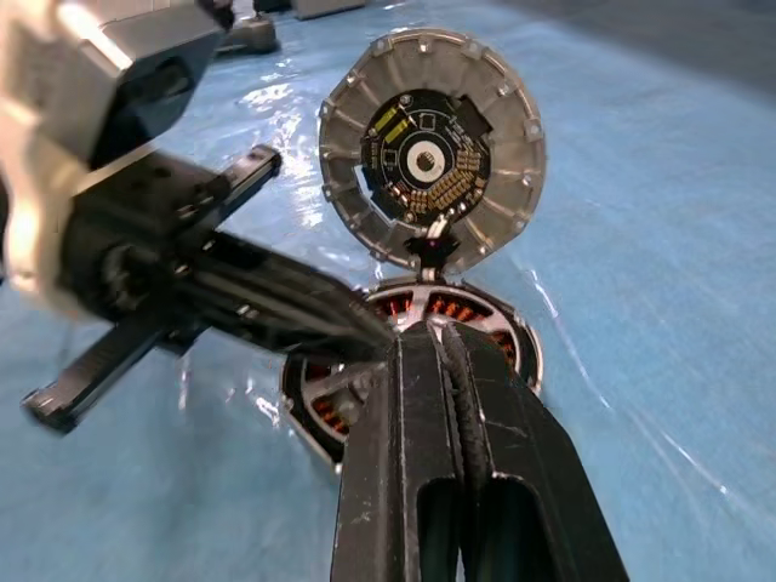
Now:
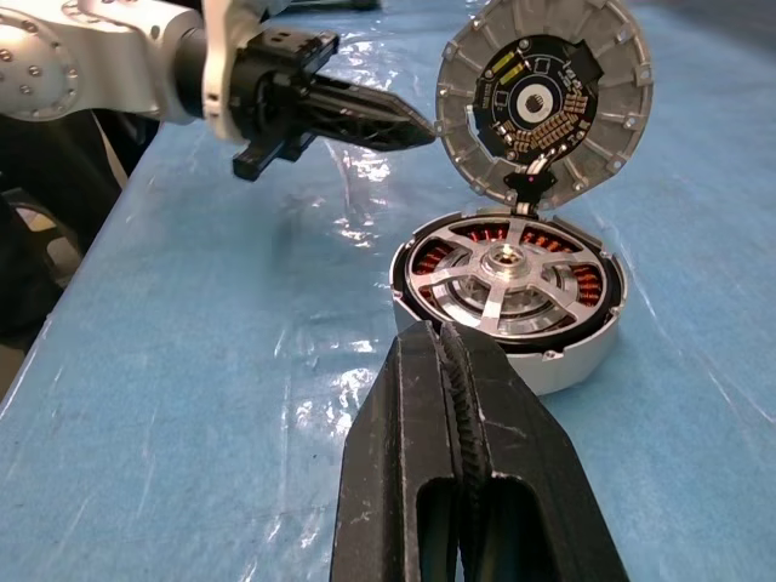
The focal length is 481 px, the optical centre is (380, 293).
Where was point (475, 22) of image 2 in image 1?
[349, 79]
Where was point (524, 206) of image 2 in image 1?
[430, 271]
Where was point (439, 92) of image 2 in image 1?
[322, 155]
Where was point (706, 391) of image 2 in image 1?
[645, 455]
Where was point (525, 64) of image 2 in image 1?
[410, 121]
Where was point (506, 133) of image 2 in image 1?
[400, 194]
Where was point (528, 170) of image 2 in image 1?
[428, 233]
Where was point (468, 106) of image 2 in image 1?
[356, 166]
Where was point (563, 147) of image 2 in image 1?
[462, 207]
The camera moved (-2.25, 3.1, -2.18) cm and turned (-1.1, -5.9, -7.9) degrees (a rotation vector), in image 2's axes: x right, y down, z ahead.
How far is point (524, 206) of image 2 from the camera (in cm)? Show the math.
In image 1: (430, 271)
Lens distortion: small
With the camera's turn undone = (430, 271) rotated by (1.1, 5.9, 7.9) degrees = (484, 272)
Shift in y = 272 − 206 = 66 px
Pixels from centre = 272 − 293 = -21 px
Depth = (focal length × move down − pixels from centre × move ahead) / shift = (481 × 3.1 − (-21) × (-2.18)) / 66 = (1491.1 − 45.78) / 66 = 1445.32 / 66 = 21.9 cm
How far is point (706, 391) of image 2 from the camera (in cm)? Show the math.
In image 1: (645, 455)
Lens distortion: small
With the camera's turn undone = (645, 455) rotated by (1.1, 5.9, 7.9) degrees = (685, 495)
Shift in y = 495 − 391 = 104 px
Pixels from centre = 495 − 293 = 202 px
Depth = (focal length × move down − pixels from centre × move ahead) / shift = (481 × 3.1 − 202 × (-2.18)) / 104 = (1491.1 − (-440.36)) / 104 = 1931.46 / 104 = 18.6 cm
